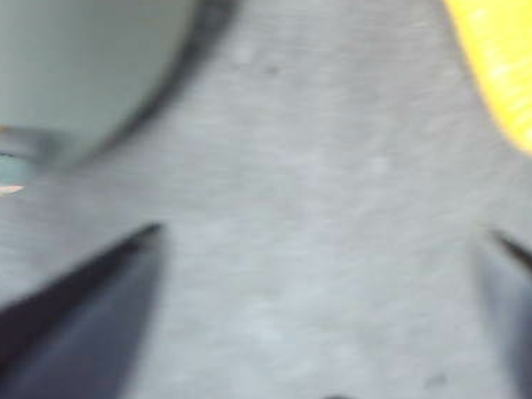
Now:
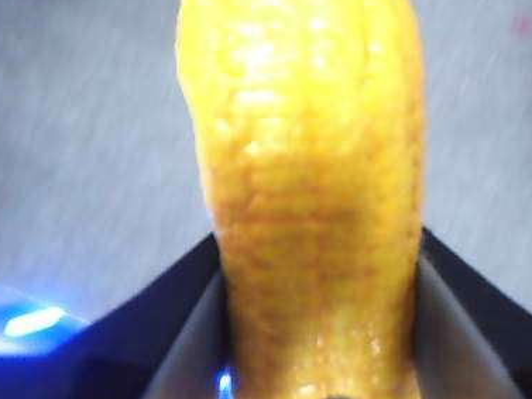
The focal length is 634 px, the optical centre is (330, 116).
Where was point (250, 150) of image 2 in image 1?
moved
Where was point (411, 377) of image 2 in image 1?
moved
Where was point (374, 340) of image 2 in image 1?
out of view
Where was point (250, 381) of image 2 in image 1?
moved
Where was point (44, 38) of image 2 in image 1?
[67, 224]
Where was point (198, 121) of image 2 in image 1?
moved
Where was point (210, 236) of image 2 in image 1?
on the gripper
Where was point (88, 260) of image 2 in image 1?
out of view
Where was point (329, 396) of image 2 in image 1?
out of view
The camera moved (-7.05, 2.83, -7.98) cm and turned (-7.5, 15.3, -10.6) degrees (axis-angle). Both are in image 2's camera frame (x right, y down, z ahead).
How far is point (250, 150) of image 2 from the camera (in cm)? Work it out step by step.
Same point in image 1: it moved, so can't triangulate
Estimated depth: about 9.6 cm
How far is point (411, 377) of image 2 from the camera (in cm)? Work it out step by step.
Same point in image 1: it moved, so can't triangulate
Estimated depth: about 11.5 cm
